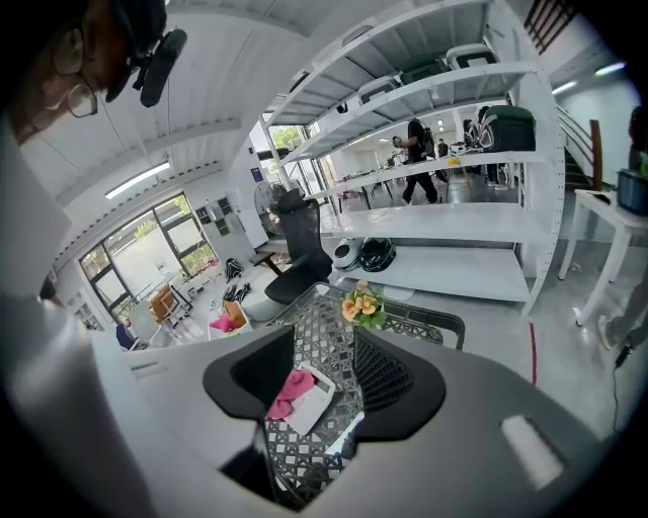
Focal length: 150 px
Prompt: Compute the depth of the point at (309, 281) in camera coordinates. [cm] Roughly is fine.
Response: It's 119 centimetres away.

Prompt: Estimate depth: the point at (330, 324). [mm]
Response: Close to 516 millimetres.

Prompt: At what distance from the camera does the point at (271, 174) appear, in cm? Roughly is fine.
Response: The depth is 466 centimetres.

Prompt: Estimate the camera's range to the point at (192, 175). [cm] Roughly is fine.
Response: Approximately 297 centimetres.

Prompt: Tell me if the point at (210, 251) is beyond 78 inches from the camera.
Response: Yes

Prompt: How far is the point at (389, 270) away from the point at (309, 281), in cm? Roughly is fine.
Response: Straight line: 74 centimetres.

